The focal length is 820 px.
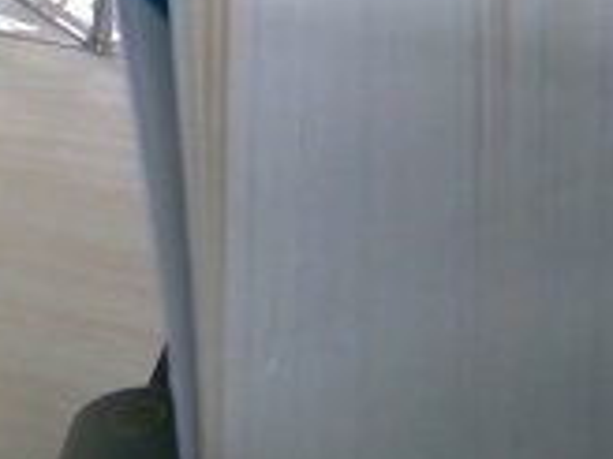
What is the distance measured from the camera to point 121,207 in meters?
0.327

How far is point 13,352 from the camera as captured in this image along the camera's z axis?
1.085 ft

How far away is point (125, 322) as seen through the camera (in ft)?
1.069

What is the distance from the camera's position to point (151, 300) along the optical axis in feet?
1.067

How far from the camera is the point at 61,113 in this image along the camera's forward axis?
330 millimetres
